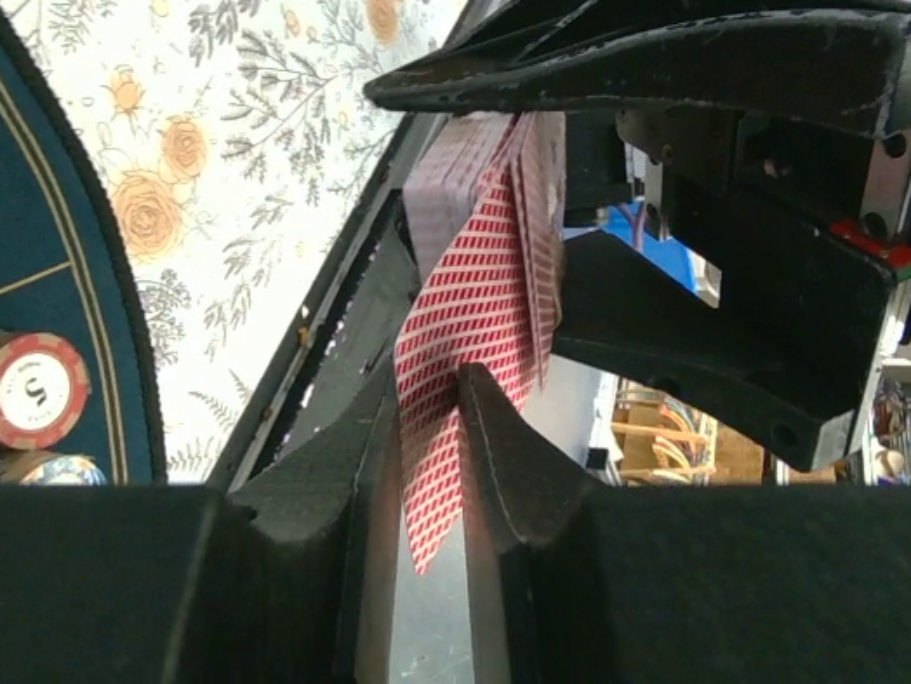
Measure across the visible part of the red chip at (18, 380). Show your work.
Real span ≈ 3.9 cm
Edge pixels: (18, 333), (18, 448)
Apparent span = 448 − 333 = 115 px
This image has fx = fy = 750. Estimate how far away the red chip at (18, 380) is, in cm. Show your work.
Distance = focal length × real span ÷ apparent span = 750 × 3.9 ÷ 115 = 25.4 cm
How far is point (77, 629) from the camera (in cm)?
3.0
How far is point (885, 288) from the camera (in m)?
0.16
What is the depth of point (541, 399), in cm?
77.9
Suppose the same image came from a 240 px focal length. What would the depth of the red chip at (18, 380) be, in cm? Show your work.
Distance = focal length × real span ÷ apparent span = 240 × 3.9 ÷ 115 = 8.1 cm
